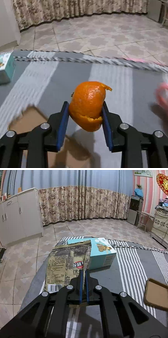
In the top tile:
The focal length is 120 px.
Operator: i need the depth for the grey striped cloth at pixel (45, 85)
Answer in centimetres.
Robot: Seen from the camera, the grey striped cloth at pixel (45, 85) lies at a depth of 25.3 centimetres.
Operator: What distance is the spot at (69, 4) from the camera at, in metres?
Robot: The spot at (69, 4) is at a depth of 1.741 metres.
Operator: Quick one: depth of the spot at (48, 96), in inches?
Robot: The estimated depth of the spot at (48, 96) from the camera is 9.2 inches.
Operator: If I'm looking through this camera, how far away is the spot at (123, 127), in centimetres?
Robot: The range from the camera to the spot at (123, 127) is 7.6 centimetres.
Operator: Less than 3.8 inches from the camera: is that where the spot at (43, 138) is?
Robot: yes
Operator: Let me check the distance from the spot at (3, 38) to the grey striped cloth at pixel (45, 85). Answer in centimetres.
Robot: The 3D distance between the spot at (3, 38) and the grey striped cloth at pixel (45, 85) comes to 155.5 centimetres.
